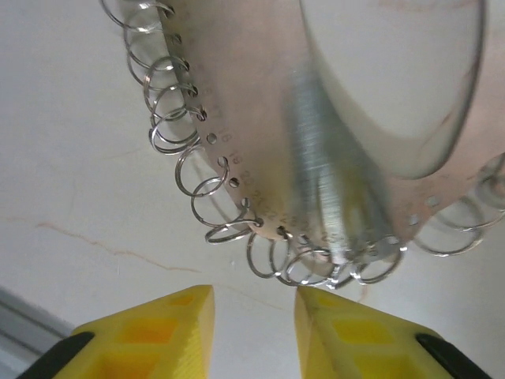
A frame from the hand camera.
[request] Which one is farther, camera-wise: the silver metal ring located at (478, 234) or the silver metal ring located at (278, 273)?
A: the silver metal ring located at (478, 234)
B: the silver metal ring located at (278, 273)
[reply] B: the silver metal ring located at (278, 273)
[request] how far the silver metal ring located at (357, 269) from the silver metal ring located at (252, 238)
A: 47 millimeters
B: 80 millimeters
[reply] A: 47 millimeters
